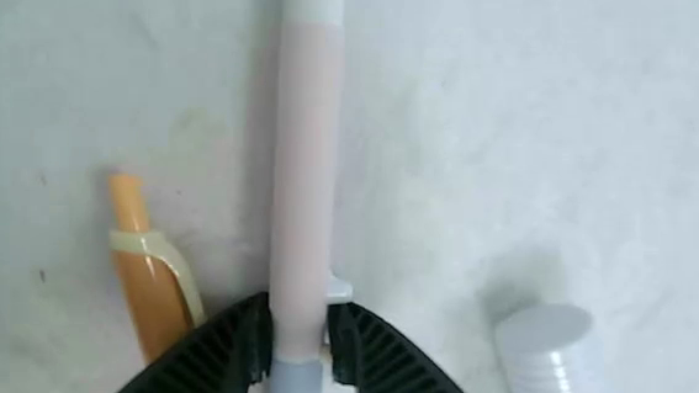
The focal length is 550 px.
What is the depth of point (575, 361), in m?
0.11
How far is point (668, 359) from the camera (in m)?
0.13
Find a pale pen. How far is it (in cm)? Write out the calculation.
Pixel: (306, 152)
Opposite edges: (271, 230), (331, 232)
Apparent size = sqrt((331 - 271)^2 + (232 - 230)^2) = 60 px
Physical size ≈ 1.2 cm
Depth = focal length * physical size / apparent size = 550 * 1.2 / 60 = 11.0 cm
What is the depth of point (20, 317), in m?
0.11
